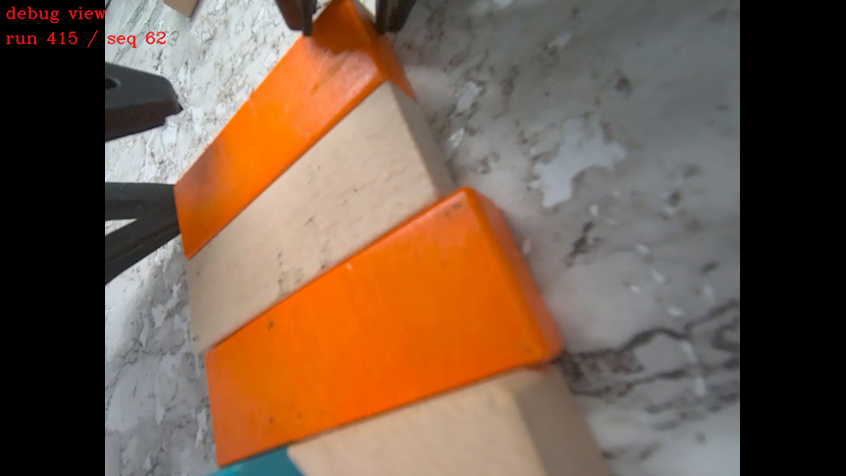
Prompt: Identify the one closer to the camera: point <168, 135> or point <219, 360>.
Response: Point <219, 360>

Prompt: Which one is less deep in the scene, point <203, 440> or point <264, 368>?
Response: Point <264, 368>

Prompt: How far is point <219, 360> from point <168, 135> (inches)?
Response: 5.2 in

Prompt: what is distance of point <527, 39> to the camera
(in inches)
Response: 3.2 in

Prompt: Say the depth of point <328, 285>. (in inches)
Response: 2.8 in

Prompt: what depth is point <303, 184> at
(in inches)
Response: 3.1 in

